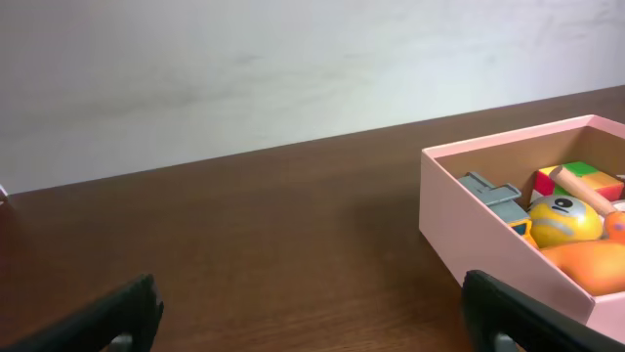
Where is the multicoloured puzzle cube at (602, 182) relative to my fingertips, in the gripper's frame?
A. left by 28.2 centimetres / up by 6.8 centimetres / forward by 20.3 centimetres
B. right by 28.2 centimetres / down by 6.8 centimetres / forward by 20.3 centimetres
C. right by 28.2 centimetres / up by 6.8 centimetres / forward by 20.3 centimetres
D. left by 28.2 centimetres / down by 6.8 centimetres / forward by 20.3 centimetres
B.
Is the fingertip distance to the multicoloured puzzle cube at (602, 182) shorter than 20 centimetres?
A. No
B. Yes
A.
